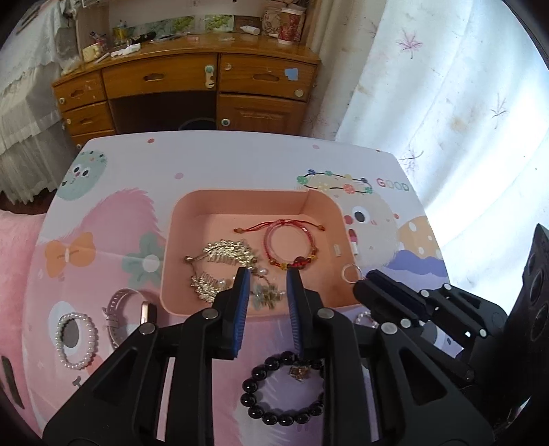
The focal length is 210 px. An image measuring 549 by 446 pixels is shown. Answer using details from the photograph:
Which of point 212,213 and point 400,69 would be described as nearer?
point 212,213

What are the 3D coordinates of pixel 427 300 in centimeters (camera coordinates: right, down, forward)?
(11.0, 6.0, 10.8)

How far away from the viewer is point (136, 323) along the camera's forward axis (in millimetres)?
165

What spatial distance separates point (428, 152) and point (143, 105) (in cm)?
98.6

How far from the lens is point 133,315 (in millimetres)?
169

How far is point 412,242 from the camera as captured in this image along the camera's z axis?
27.6cm

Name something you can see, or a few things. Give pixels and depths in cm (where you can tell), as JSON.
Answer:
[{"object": "red cord bracelet", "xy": [292, 244]}, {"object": "pink tray", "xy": [254, 202], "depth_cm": 23.9}, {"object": "pearl bracelet", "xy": [76, 340]}, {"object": "silver ring", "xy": [350, 273]}, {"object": "wooden desk", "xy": [192, 82], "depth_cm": 61.9}, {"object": "black bead bracelet", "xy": [281, 391]}]

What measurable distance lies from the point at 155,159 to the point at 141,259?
0.167 metres

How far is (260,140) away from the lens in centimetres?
34.6

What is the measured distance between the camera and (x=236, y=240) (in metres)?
0.235

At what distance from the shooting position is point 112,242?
0.208 m

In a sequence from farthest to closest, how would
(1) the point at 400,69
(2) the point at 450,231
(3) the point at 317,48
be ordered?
(3) the point at 317,48 > (1) the point at 400,69 > (2) the point at 450,231

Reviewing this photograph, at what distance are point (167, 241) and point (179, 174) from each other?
139mm

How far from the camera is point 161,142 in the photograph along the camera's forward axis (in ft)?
1.030

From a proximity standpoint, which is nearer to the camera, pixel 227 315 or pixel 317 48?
pixel 227 315

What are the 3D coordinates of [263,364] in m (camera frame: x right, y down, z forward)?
(-0.006, 0.144, 0.166)

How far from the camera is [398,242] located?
0.891ft

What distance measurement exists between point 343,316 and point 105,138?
46.8 centimetres
